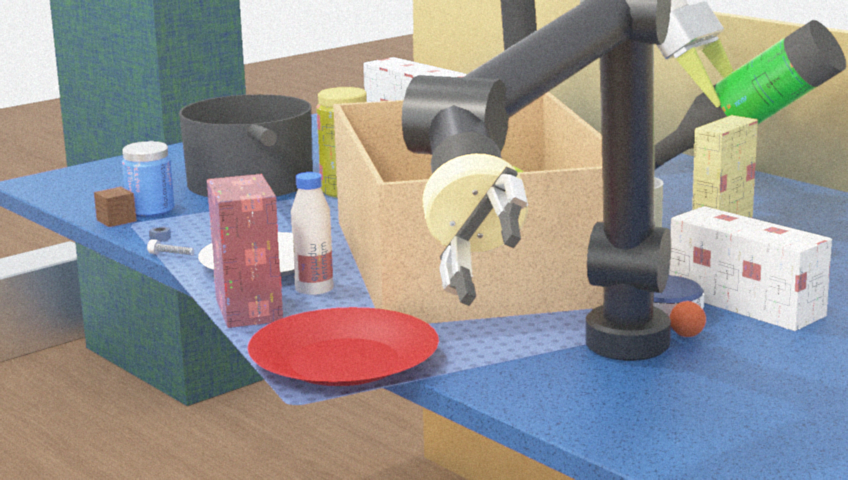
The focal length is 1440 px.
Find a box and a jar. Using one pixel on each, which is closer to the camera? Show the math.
Box: pixel (245, 250), depth ~ 163.5 cm
Jar: pixel (149, 178), depth ~ 204.9 cm
Comparison: 163.5 < 204.9
Closer to the camera: box
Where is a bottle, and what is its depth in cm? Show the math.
Pixel: (311, 237)
Edge pixels: (308, 173), (314, 293)
Span in the image = sqrt((314 - 308)**2 + (293 - 173)**2) = 120 px
Real span ~ 14.8 cm
Depth = focal length * real span / span in the image = 1440 * 14.8 / 120 = 177.6 cm
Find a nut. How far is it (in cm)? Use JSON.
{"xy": [160, 233], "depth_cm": 195.8}
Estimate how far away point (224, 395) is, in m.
3.382
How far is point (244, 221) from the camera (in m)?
1.624
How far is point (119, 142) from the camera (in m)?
3.279
